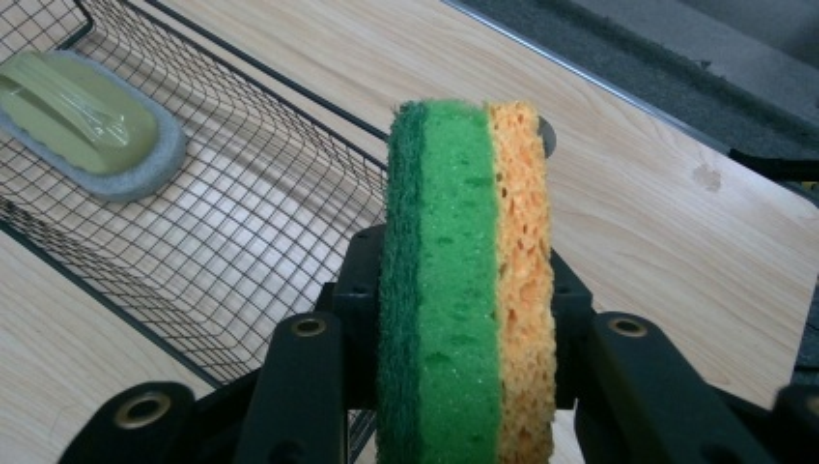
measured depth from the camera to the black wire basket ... 310 mm
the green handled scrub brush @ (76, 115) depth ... 269 mm
